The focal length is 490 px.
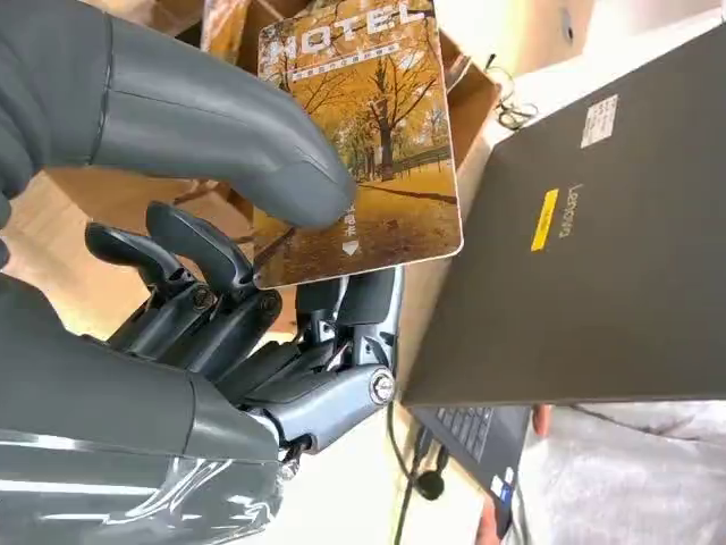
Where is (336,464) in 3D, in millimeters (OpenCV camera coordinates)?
(-21, 149, 377)

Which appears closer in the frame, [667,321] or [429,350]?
[667,321]

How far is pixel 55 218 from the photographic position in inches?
9.30

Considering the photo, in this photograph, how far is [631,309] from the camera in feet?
1.046

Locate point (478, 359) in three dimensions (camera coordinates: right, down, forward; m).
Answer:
(0.092, 0.070, 0.397)

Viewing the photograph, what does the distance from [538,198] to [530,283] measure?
110 mm

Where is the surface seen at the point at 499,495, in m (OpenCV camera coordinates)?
(0.149, 0.244, 0.537)

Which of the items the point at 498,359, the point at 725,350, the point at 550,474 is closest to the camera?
the point at 725,350

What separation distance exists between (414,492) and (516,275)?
0.216 metres

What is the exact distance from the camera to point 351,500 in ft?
1.271

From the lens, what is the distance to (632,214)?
1.221ft

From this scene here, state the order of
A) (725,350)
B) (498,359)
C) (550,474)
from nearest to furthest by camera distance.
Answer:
(725,350)
(498,359)
(550,474)

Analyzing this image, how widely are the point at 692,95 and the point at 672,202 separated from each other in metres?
0.115

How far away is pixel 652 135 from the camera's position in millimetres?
407

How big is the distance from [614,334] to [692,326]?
4.5 centimetres

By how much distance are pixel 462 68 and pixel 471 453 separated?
0.365 m

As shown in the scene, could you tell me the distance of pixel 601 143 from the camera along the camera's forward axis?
17.84 inches

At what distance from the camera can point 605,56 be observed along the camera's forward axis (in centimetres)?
56.3

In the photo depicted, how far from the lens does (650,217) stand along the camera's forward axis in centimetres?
35.7

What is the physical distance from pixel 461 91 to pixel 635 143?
19.1 centimetres

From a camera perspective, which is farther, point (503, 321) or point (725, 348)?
point (503, 321)

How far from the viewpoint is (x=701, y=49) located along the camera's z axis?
0.424 metres

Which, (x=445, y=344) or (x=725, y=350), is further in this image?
(x=445, y=344)
